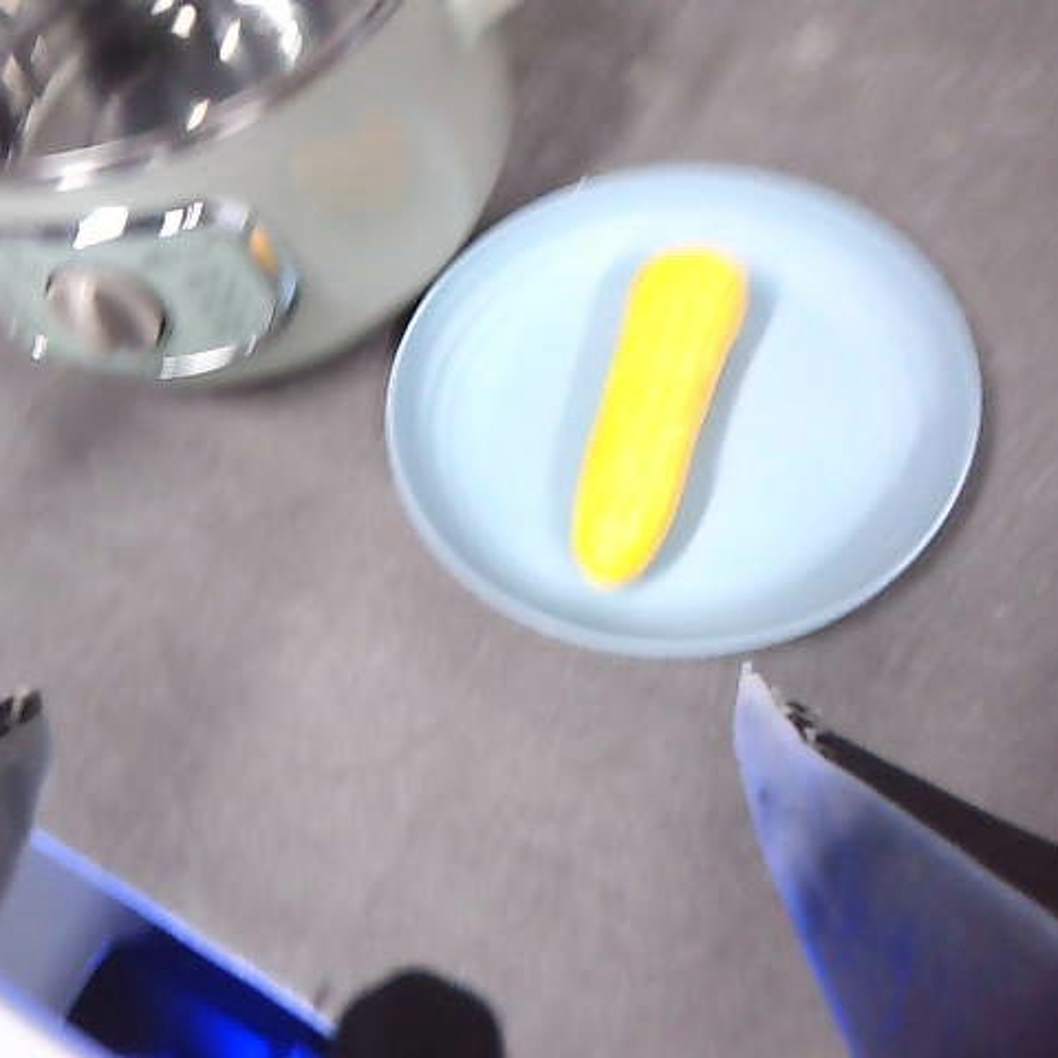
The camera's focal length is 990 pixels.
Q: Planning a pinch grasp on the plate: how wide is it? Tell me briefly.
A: I'd estimate 20.4 centimetres.
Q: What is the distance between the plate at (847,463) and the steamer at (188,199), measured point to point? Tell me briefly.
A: That's roughly 24.2 centimetres.
